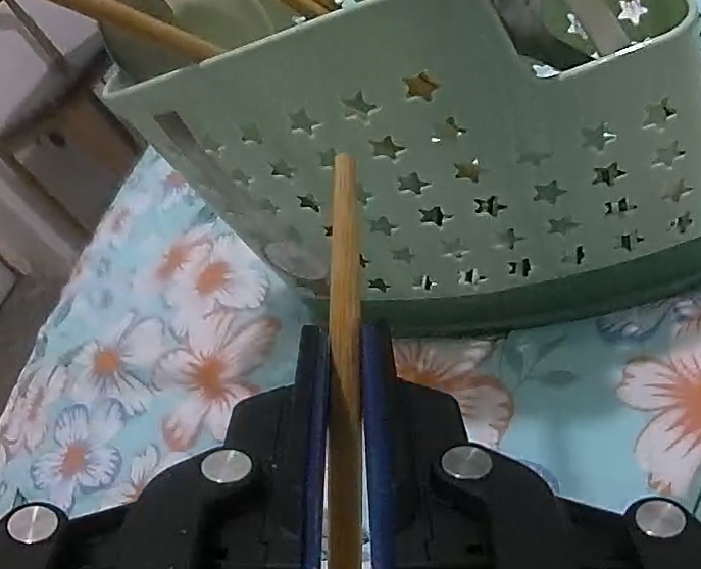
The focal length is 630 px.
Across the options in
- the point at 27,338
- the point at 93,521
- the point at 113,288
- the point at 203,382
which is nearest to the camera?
the point at 93,521

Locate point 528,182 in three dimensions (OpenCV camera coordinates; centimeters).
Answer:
(5.1, -2.8, 17.3)

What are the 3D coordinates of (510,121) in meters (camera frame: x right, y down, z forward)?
(0.042, -0.041, 0.155)

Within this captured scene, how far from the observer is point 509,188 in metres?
0.18

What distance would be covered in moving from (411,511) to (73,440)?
10.98 inches

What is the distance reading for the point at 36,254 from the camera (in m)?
1.68

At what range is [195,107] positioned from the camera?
0.18 m

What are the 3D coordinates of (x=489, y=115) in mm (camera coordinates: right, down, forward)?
(36, -43, 155)

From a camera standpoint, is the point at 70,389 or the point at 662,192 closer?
the point at 662,192

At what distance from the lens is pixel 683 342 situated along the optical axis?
0.608 ft

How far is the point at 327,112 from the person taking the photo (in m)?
0.17

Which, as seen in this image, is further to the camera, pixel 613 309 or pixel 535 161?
pixel 613 309

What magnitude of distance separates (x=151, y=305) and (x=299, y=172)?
6.90 inches

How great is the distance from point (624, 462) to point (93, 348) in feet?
0.91

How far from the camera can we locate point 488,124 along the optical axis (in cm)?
15.8

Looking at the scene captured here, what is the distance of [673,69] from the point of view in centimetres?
13.7

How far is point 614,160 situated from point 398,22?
74mm

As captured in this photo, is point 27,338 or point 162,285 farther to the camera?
point 27,338

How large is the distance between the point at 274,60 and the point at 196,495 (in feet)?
0.37

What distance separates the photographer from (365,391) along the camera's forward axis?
0.336ft

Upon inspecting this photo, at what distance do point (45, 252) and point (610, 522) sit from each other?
71.75 inches

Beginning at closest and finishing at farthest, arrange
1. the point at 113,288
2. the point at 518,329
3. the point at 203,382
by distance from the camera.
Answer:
the point at 518,329, the point at 203,382, the point at 113,288

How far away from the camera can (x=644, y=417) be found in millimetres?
180
